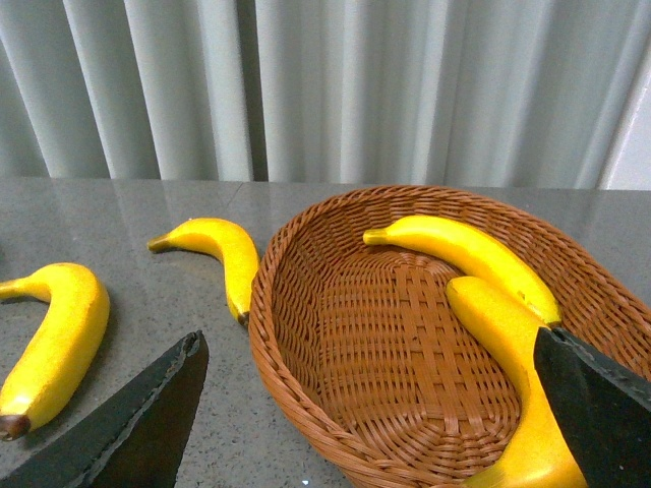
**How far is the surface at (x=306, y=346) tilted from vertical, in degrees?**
44

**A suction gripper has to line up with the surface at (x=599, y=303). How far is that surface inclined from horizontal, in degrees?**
70

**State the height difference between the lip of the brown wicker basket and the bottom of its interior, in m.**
0.06

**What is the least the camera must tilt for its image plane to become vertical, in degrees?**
29

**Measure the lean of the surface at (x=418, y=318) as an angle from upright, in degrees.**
90

